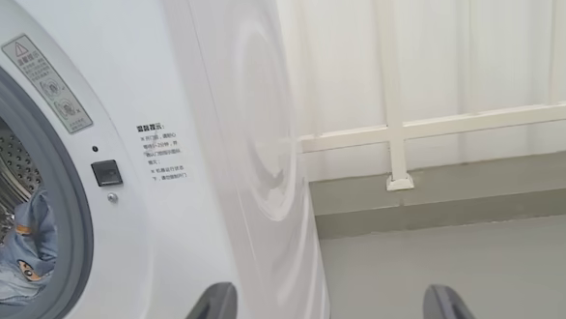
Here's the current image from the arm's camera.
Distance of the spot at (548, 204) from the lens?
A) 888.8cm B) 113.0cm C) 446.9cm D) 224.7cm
B)
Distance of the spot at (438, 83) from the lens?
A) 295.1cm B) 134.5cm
B)
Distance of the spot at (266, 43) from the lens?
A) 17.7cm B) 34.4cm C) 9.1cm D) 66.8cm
D)
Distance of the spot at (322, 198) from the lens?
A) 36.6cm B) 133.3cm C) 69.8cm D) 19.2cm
B)
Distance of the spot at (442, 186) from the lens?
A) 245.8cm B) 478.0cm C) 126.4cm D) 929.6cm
C)
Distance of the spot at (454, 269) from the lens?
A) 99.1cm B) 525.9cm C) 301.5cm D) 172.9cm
A)
